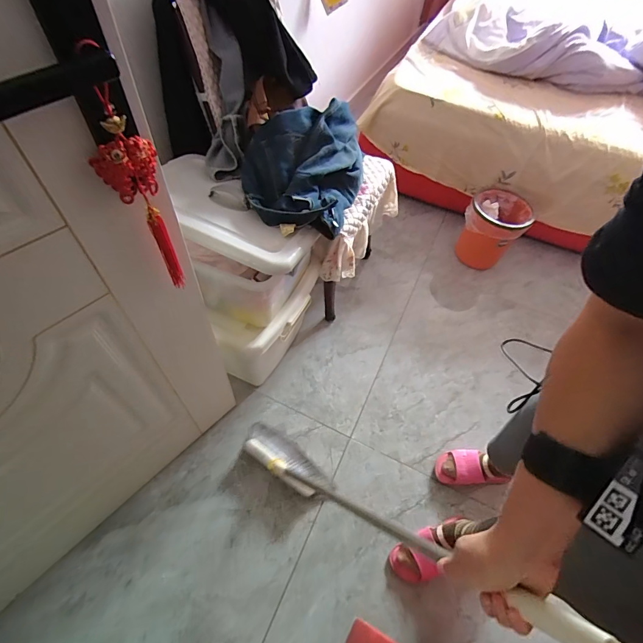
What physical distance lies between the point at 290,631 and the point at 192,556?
0.29 m

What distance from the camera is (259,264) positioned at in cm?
72.1

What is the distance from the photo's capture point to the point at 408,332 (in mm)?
1334

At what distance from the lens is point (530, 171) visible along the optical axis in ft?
4.67

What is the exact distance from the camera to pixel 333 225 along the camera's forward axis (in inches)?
31.99

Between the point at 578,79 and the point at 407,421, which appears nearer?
the point at 407,421

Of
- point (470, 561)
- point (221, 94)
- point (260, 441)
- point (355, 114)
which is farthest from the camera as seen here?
point (355, 114)

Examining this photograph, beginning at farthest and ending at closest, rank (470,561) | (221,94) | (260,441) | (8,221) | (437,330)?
(437,330), (260,441), (221,94), (8,221), (470,561)

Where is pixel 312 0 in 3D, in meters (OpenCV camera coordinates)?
(-0.034, -1.243, 1.398)

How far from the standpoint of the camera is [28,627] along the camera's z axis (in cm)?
80.9

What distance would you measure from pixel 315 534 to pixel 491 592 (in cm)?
72.8

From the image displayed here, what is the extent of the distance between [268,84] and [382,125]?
2.486 ft

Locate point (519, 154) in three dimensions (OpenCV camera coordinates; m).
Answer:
(0.776, -0.652, 1.414)

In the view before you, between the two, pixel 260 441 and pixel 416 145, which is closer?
pixel 260 441

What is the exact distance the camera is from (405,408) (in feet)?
3.82

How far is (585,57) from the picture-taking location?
142.2cm

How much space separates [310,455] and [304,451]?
0.02m

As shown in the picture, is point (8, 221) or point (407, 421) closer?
point (8, 221)

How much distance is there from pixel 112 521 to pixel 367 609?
671mm

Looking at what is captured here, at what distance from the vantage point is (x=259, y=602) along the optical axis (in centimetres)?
86.1

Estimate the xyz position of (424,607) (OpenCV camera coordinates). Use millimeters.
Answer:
(248, 693, 874)

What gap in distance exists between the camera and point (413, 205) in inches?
68.46

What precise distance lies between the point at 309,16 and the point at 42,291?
1.49m
